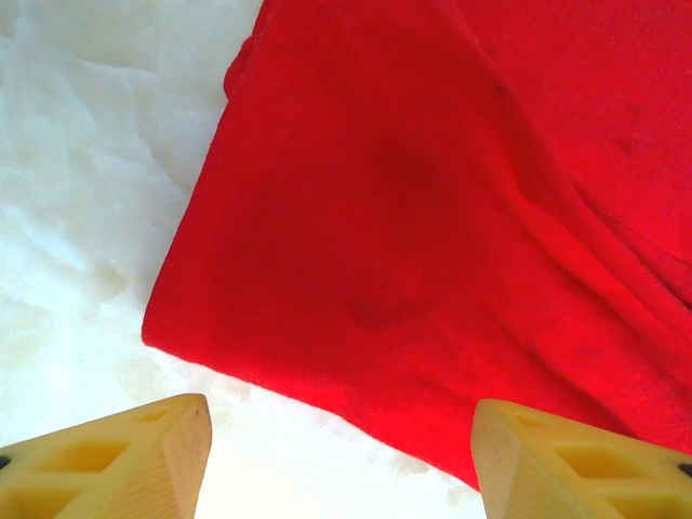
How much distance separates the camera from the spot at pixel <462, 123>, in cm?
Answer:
Its depth is about 14.5 cm.
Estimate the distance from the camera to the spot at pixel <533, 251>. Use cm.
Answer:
It's roughly 15.2 cm from the lens.
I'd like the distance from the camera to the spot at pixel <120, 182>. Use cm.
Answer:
Somewhere near 13.6 cm.
